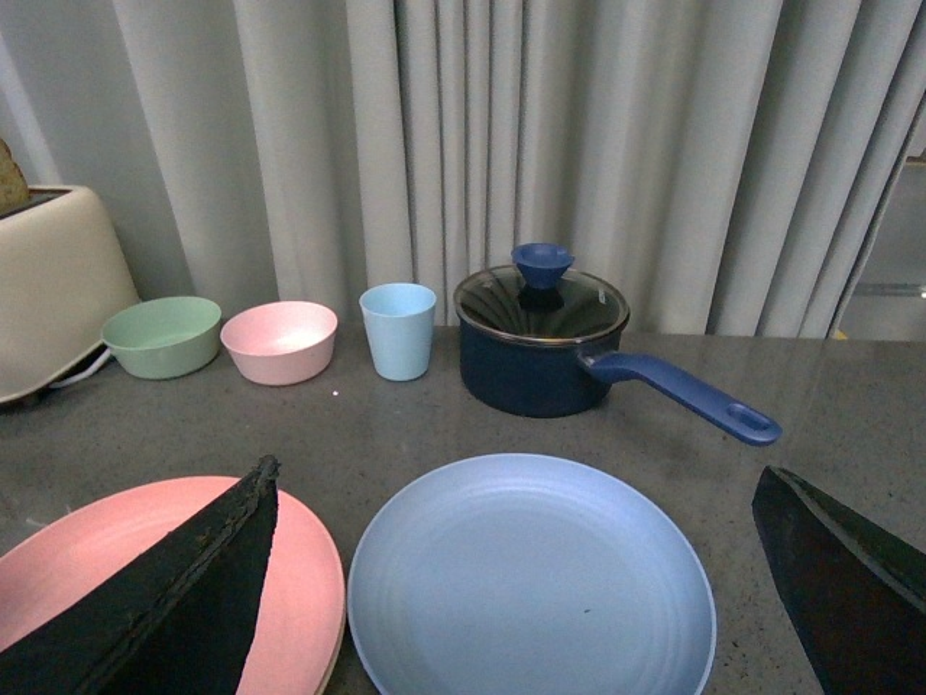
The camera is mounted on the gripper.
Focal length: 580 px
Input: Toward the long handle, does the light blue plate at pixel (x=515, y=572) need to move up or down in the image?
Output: Up
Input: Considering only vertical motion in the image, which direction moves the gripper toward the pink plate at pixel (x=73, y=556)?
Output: Down
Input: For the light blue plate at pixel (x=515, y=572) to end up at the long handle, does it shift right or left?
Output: Right
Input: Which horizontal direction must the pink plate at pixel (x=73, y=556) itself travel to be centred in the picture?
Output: Right
